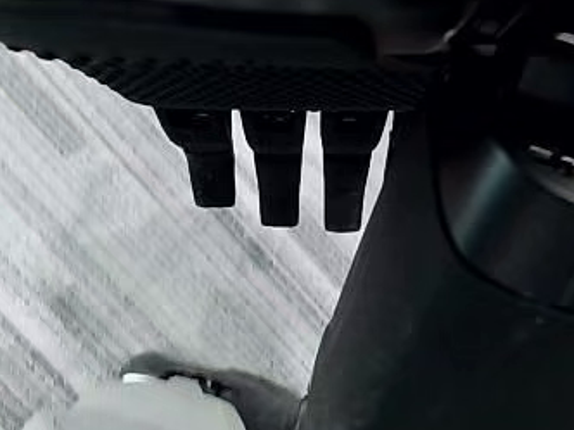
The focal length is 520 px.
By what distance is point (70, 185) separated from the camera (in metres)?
0.504

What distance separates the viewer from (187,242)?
0.511m

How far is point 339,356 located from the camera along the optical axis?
76 mm

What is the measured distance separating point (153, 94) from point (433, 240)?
0.057 meters

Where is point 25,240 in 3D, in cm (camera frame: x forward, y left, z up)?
(49.6, 24.0, -2.4)

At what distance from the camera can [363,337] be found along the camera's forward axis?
7.0 cm

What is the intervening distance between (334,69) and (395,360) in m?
0.038

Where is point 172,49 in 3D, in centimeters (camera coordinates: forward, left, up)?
(6.4, 1.4, 2.0)

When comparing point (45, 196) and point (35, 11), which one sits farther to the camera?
point (45, 196)

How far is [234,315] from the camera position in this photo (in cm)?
50.8

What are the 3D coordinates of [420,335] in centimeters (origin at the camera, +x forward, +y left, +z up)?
(6.3, -1.7, -1.5)

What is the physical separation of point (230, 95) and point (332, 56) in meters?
0.030

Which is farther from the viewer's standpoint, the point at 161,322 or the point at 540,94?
the point at 161,322

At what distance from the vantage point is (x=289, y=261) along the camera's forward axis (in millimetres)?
520

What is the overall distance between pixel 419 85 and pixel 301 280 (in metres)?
0.459

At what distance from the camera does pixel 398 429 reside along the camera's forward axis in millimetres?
70

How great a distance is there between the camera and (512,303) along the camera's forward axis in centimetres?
5.7

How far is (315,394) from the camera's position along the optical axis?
0.082m

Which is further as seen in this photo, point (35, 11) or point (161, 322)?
point (161, 322)

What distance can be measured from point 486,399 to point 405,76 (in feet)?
0.139
